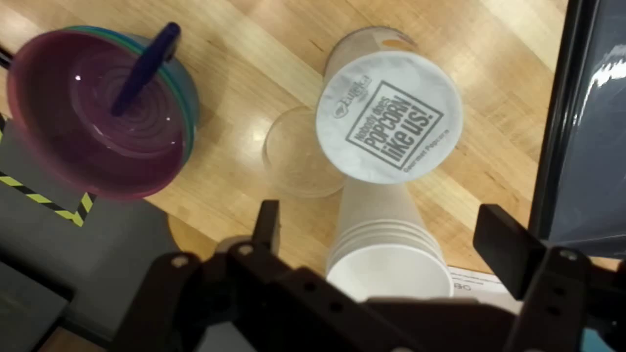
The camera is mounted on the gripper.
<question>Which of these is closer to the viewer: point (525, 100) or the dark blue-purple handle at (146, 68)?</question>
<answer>the dark blue-purple handle at (146, 68)</answer>
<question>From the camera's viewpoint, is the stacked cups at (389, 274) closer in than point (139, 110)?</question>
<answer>yes</answer>
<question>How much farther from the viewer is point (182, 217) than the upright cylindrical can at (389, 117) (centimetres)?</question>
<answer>17.0 centimeters</answer>
